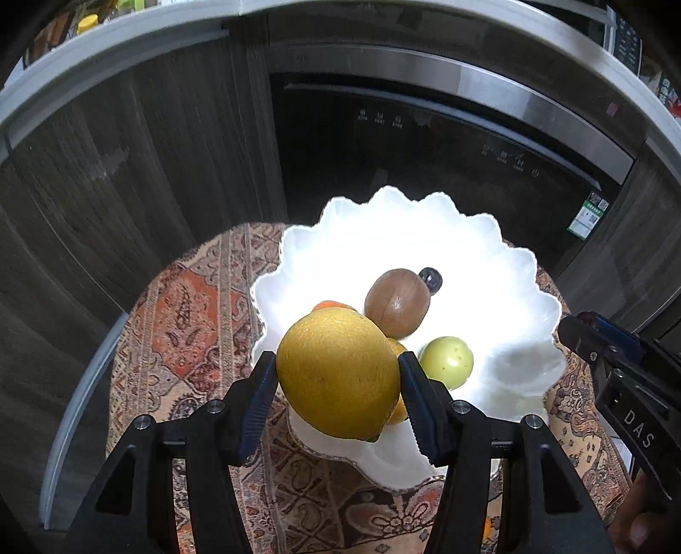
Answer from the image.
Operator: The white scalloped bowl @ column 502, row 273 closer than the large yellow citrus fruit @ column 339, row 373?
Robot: No
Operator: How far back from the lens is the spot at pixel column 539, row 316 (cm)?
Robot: ~20.6 cm
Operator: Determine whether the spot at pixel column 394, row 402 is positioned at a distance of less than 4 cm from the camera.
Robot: No
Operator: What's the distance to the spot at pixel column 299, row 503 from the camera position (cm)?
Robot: ~16.5 cm
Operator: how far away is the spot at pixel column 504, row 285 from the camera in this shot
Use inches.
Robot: ~9.7 in
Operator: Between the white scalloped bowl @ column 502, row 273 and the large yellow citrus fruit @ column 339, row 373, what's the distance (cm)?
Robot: ~24.5 cm
